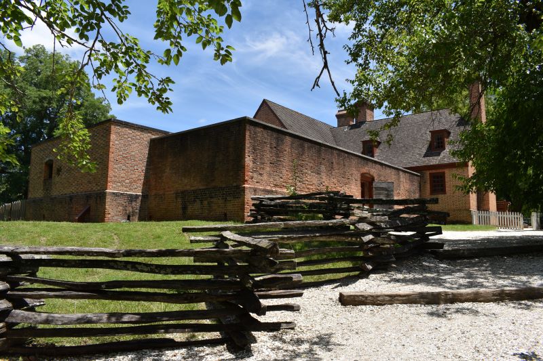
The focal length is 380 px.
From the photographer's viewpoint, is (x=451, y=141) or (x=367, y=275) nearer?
(x=367, y=275)

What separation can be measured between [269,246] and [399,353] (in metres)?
1.71

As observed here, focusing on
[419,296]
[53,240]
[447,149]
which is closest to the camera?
[419,296]

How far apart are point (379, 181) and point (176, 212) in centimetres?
1162

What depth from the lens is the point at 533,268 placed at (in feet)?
27.0

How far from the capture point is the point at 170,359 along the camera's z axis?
3.75 metres

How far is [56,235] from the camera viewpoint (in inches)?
405

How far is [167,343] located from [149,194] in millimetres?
13784

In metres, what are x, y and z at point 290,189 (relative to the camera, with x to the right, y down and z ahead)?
(0.78, 0.36, 15.29)

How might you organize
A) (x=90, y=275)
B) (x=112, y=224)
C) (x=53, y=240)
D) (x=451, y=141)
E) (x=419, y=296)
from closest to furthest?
(x=419, y=296) → (x=90, y=275) → (x=53, y=240) → (x=112, y=224) → (x=451, y=141)

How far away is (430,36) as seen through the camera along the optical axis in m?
10.6

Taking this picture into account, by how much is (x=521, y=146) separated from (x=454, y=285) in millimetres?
5522

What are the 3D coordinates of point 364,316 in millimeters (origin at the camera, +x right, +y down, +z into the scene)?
(1274, 1876, 5191)

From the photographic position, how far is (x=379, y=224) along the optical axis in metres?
7.62

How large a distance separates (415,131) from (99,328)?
29.3 metres

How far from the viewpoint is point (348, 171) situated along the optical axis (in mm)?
19109

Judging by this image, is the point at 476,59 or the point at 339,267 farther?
the point at 476,59

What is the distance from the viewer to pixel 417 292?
5516 millimetres

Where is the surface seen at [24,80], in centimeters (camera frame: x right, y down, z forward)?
(-2163, -875, 3309)

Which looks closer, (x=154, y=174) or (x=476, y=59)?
(x=476, y=59)

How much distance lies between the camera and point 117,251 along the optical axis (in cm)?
391

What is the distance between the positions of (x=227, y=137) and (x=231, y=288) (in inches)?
409

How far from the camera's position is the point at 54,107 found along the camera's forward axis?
34.1 meters
